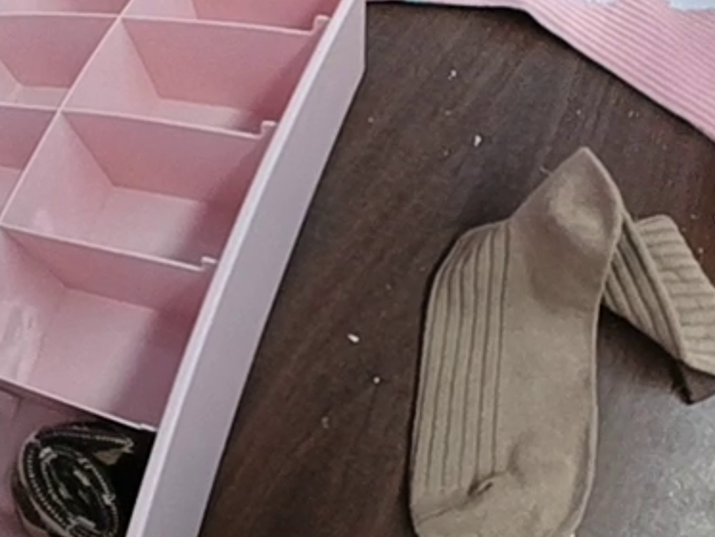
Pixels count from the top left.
Comparing pixel (234, 419) with pixel (493, 175), the nearer to the camera is pixel (234, 419).
Pixel (405, 104) is at a depth of 338 mm.
The image puts pixel (415, 478) at a depth of 249 mm.
Between pixel (301, 254) and pixel (528, 223), the one lying at greater depth is pixel (301, 254).
The actual distance between pixel (405, 104) and pixel (493, 175) is close to 63 mm.
Going straight from pixel (234, 419) to pixel (528, 223) covers 149 mm.
